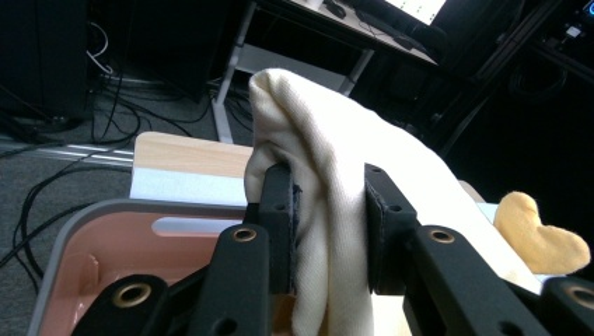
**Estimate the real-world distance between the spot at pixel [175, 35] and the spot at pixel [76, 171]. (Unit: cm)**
About 70.6 cm.

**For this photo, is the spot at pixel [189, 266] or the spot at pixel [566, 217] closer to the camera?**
The spot at pixel [189, 266].

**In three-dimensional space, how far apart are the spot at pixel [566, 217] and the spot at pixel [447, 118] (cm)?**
About 68.4 cm.

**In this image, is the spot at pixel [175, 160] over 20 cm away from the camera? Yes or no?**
Yes.

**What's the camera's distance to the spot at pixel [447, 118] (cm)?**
About 162.9 cm.

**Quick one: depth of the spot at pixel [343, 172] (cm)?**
About 8.8 cm.

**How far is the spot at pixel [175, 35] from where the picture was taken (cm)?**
About 135.2 cm.

